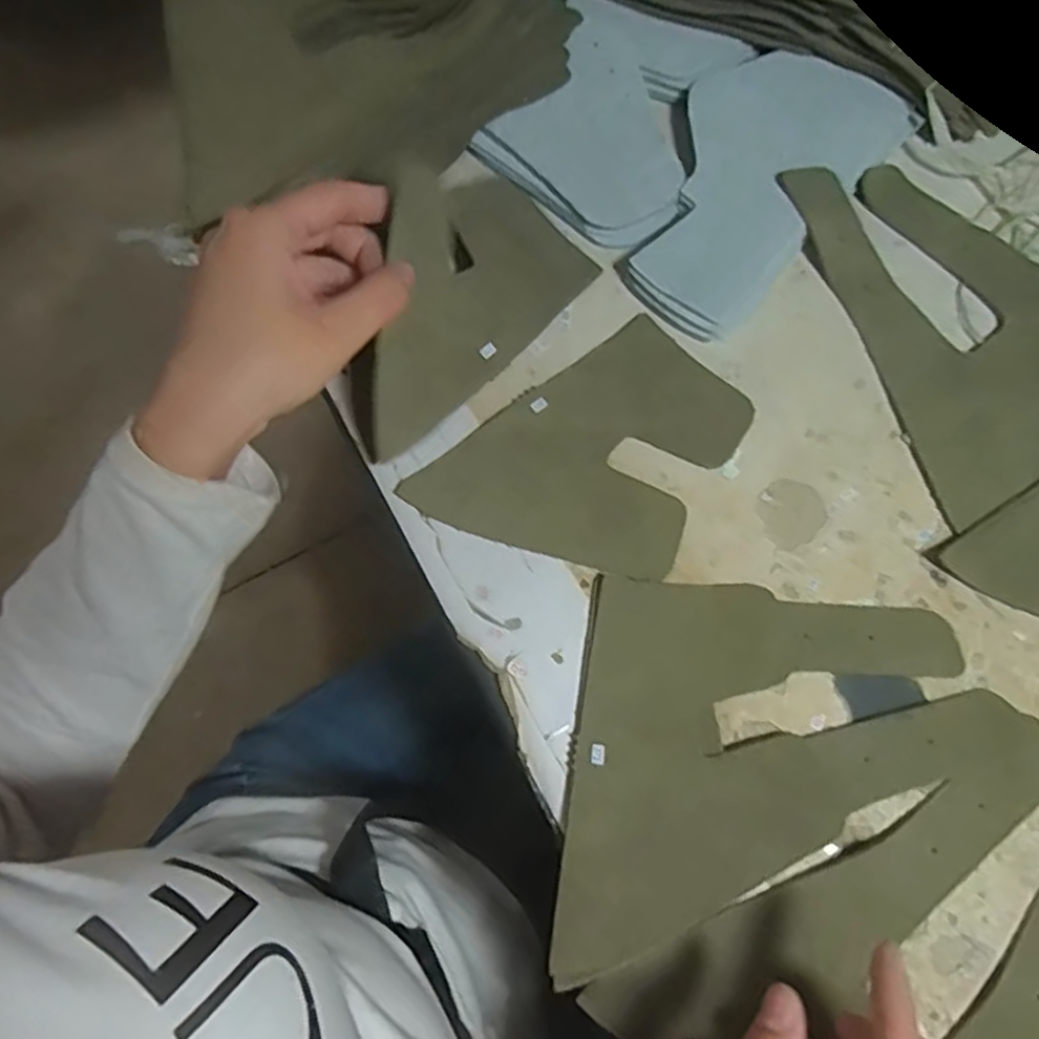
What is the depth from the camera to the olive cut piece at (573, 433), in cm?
34.2
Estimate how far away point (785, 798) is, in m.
0.303
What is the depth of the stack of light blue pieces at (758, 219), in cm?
38.0
